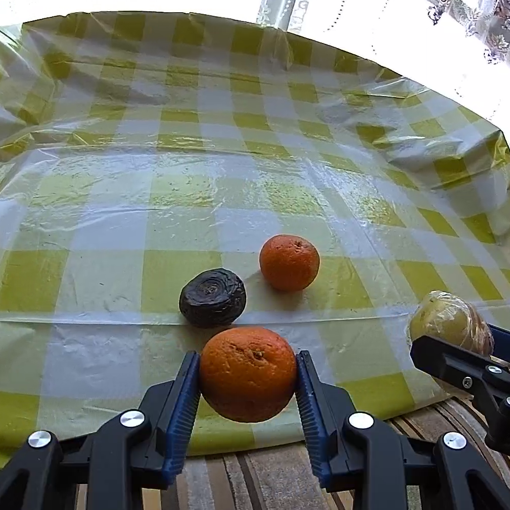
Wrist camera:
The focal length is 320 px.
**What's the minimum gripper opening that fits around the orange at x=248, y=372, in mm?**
34 mm, roughly.

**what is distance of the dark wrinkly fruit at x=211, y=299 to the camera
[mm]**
Looks like 172 mm.

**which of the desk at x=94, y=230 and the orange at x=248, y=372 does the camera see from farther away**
the desk

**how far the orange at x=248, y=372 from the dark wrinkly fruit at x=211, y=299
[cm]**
Around 8 cm, point to point.

